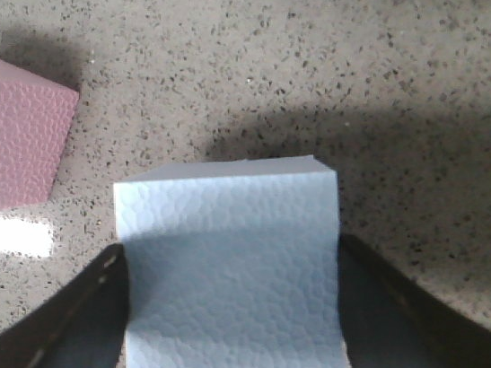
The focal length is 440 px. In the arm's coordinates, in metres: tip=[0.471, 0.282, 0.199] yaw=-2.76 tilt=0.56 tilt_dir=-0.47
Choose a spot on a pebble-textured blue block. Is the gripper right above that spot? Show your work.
Pebble-textured blue block: at (232, 241)
Going straight down, the gripper lands at: (239, 274)
Gap right in the image ≈ 0.003 m
Gap up in the image ≈ 0.010 m
Image right, in the arm's axes = (cos(yaw), sin(yaw)) = (cos(-2.76), sin(-2.76)) = (-0.928, -0.372)
Image up, in the arm's axes = (-sin(yaw), cos(yaw)) = (0.372, -0.928)
Move = gap right × image right + gap up × image up = 0.003 × (-0.928, -0.372) + 0.010 × (0.372, -0.928) = (0.001, -0.010) m
Goal = tip + move = (0.471, 0.282) + (0.001, -0.010) = (0.472, 0.272) m
Distance to move = √(0.001² + (-0.010)²) = 0.010 m
Lined up (within 0.02 m)? 0.010 < 0.02, so yes
